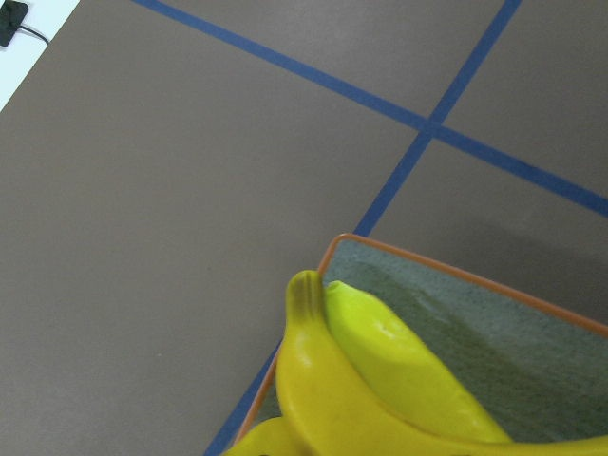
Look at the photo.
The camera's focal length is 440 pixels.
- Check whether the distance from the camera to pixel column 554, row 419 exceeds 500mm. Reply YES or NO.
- NO
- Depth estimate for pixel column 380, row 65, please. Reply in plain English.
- That's 327mm.
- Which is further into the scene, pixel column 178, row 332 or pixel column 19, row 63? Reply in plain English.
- It would be pixel column 19, row 63.
